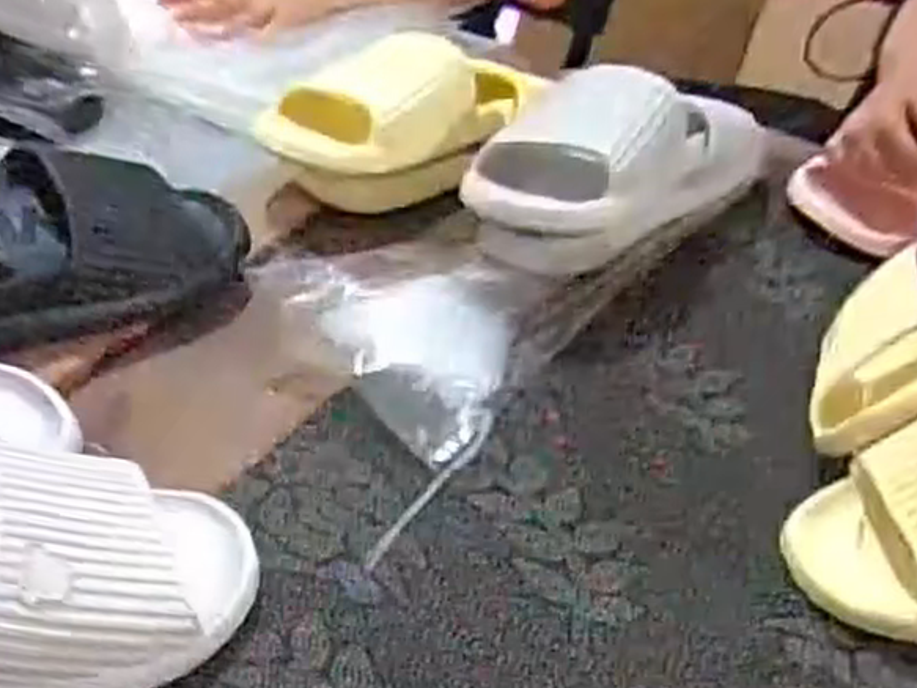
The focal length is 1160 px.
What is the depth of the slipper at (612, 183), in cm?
74.0
